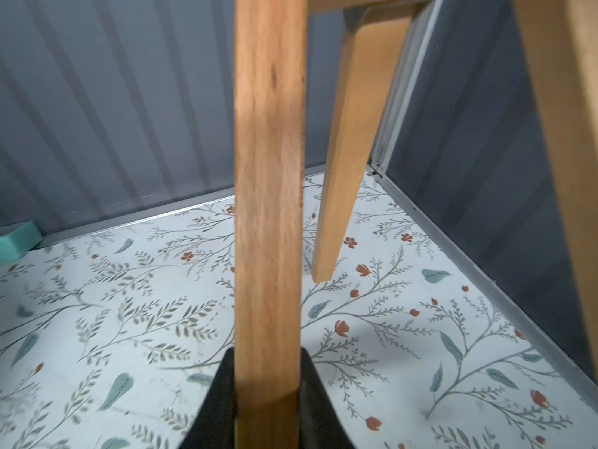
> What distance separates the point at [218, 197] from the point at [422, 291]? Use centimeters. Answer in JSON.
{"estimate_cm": 29.8}
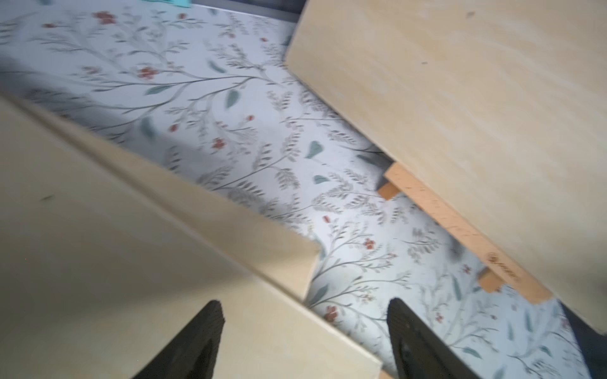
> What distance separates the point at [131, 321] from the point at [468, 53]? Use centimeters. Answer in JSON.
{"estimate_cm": 31.4}
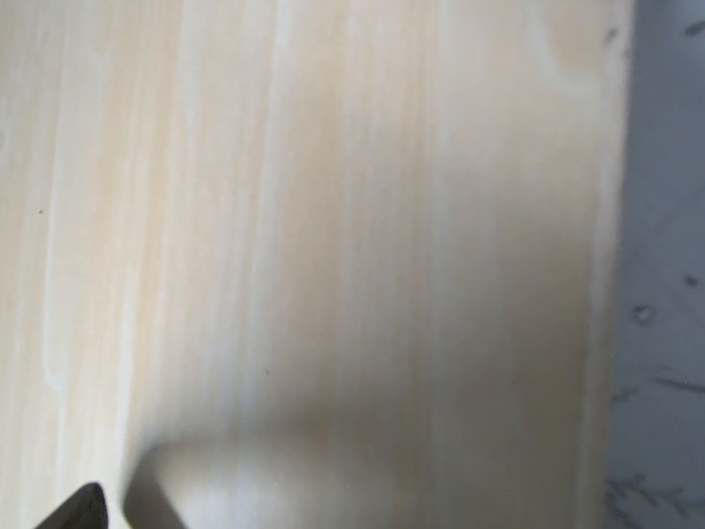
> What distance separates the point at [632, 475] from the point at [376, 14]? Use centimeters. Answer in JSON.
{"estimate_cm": 9.7}
